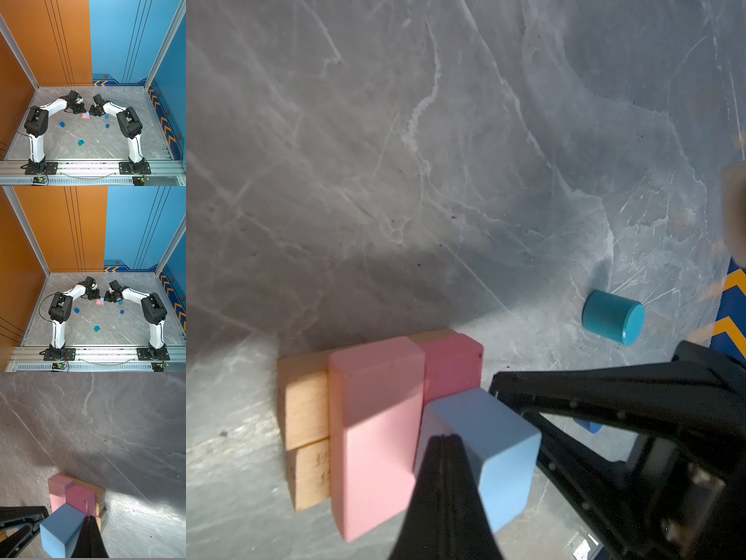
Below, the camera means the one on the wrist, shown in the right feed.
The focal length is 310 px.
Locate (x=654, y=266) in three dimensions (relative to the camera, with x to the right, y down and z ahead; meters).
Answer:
(0.176, -0.013, 0.309)

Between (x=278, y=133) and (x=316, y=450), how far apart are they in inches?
3.85

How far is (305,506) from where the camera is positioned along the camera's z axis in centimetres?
10.9

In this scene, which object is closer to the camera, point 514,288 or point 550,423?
point 550,423

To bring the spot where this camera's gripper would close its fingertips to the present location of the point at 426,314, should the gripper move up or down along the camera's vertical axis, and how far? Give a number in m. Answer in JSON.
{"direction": "up", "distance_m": 0.035}

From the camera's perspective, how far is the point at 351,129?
0.104 metres

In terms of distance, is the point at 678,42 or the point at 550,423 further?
the point at 678,42

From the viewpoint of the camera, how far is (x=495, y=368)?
0.186 m

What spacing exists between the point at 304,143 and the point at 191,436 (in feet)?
0.304

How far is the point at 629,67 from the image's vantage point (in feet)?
0.671

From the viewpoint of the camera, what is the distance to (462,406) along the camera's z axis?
0.380ft

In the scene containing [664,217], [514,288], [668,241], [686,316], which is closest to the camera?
[514,288]

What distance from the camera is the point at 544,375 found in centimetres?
12.6

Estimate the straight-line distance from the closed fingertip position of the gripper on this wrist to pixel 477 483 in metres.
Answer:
0.013

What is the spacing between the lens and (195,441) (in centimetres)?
9.4

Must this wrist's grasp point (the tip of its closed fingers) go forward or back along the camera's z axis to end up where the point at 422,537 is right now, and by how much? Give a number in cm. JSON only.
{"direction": "back", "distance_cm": 3.5}

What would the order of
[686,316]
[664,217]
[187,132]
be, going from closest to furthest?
[187,132] < [664,217] < [686,316]

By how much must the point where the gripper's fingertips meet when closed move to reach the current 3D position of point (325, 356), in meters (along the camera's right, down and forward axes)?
(-0.044, -0.024, 0.017)

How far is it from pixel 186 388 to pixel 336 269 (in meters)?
0.055

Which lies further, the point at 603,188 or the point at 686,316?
the point at 686,316

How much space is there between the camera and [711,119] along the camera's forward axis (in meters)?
0.317

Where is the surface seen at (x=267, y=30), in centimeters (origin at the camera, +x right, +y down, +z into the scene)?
(-5.6, -6.5, 8.3)

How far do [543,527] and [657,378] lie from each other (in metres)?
0.236

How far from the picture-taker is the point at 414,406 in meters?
0.110

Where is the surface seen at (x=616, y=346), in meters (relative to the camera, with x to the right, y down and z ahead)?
(0.135, 0.056, 0.296)

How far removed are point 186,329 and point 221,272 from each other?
1.8 cm

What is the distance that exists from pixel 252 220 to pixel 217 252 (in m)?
0.013
